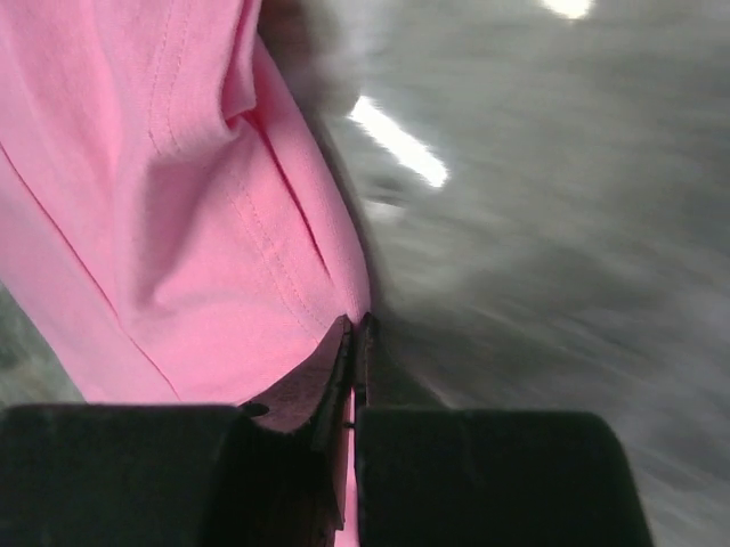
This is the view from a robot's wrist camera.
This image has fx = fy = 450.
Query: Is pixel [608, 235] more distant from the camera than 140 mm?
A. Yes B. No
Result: B
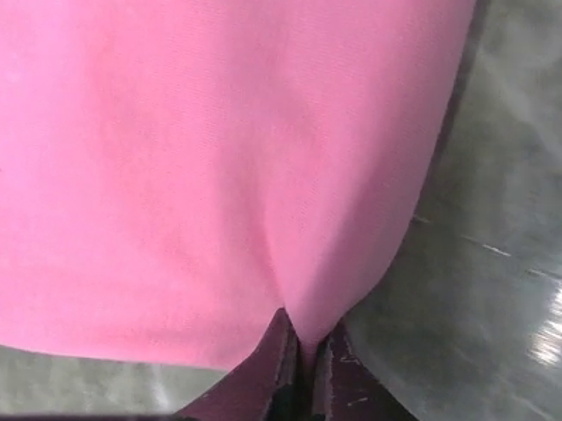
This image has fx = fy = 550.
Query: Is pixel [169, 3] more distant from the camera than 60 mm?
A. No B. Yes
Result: B
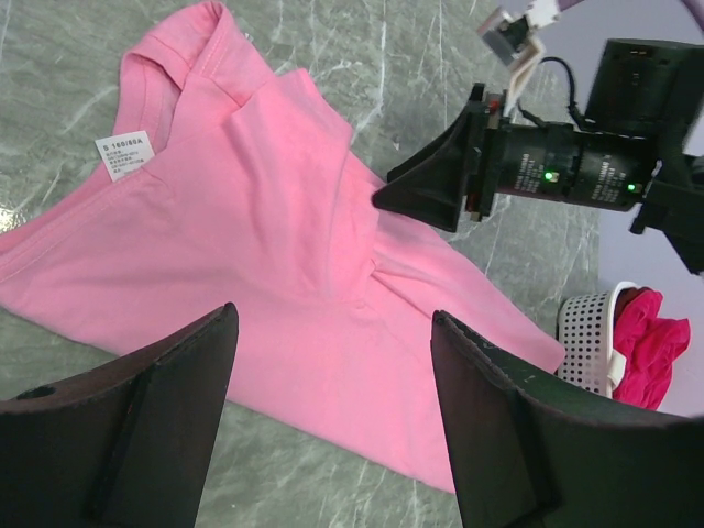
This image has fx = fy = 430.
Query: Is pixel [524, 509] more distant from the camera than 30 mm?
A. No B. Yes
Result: B
